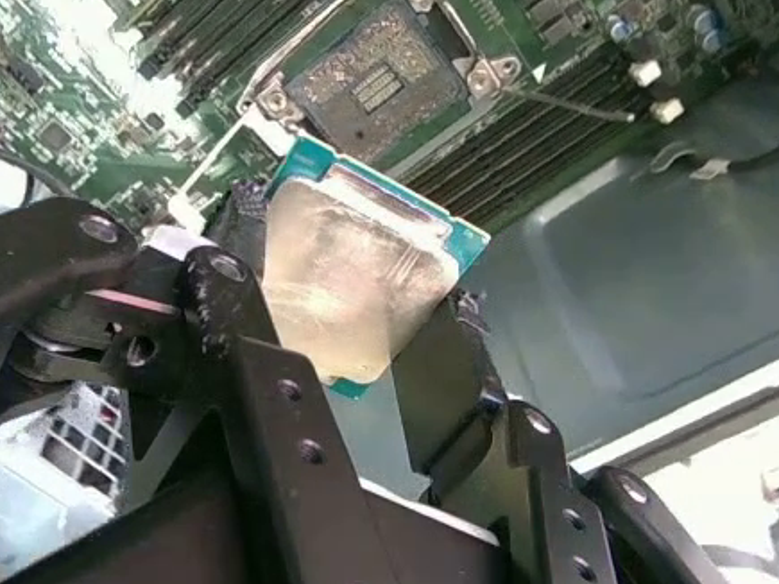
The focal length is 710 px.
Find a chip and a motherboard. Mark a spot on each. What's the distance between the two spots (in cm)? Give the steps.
Chip: at (385, 79), depth ~ 29.0 cm
Motherboard: at (477, 43), depth ~ 28.2 cm
Difference in the image plane ~ 3.8 cm
Depth difference = 29.0 - 28.2 = 0.8 cm
Distance = sqrt(difference in the image plane**2 + depth difference**2) = sqrt(3.8**2 + 0.8**2) = 3.9 cm
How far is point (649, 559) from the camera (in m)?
0.101
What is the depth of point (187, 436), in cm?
9.4
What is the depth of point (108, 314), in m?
0.102
